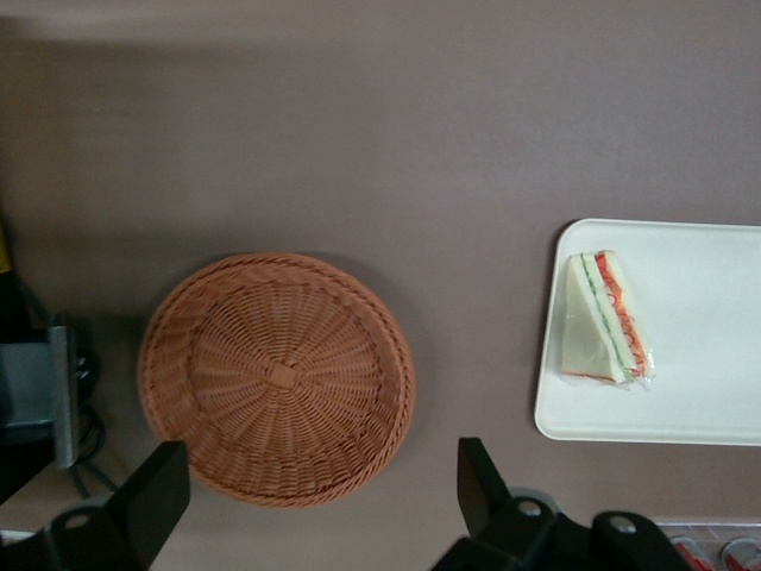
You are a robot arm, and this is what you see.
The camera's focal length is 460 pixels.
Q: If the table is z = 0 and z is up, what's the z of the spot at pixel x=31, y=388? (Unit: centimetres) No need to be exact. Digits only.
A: 6
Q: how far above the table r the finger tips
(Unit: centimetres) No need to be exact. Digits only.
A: 36
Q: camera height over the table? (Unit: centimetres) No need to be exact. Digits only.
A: 51
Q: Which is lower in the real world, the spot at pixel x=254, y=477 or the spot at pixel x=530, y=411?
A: spot at pixel x=530, y=411
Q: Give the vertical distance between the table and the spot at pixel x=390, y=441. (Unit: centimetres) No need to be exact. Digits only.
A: 6
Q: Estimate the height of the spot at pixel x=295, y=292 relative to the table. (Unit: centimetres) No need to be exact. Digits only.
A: 2
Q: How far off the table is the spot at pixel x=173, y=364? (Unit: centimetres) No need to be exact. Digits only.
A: 3
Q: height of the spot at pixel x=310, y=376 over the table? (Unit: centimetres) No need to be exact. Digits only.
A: 2
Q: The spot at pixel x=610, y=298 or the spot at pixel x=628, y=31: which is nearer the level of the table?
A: spot at pixel x=628, y=31
